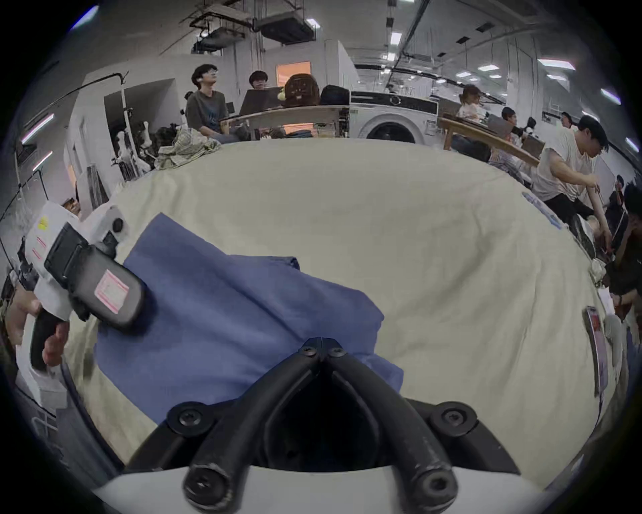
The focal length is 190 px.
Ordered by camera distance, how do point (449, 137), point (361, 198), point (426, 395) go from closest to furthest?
point (426, 395) → point (361, 198) → point (449, 137)

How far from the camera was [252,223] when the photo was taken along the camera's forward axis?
9.37 inches

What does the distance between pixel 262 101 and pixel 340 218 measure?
5.257 ft

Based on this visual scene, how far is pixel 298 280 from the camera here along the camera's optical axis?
0.124 metres

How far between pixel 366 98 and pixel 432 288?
1297mm

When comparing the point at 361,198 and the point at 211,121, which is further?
the point at 211,121

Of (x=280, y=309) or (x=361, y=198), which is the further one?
(x=361, y=198)

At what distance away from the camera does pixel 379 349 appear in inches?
4.90

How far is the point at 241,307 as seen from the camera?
0.117 meters

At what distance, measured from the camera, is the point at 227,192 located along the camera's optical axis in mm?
321

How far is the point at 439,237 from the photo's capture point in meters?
0.209

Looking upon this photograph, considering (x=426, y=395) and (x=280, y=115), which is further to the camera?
(x=280, y=115)

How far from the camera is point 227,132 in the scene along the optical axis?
142.2 cm

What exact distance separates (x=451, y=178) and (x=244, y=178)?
48.7 centimetres

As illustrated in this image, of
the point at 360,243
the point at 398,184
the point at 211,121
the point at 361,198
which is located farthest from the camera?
the point at 211,121

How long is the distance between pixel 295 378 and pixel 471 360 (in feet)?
0.460

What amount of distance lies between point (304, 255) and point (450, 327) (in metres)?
0.153

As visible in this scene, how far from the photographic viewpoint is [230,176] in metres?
0.393

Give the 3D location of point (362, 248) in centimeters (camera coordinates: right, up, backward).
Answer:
(4.4, 0.9, -19.9)

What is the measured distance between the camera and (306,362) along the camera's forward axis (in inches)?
3.12

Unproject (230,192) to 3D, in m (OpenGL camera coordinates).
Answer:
(-0.169, 0.121, -0.318)

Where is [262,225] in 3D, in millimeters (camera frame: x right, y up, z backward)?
(-74, 41, -233)

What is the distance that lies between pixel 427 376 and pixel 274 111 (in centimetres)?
148.5
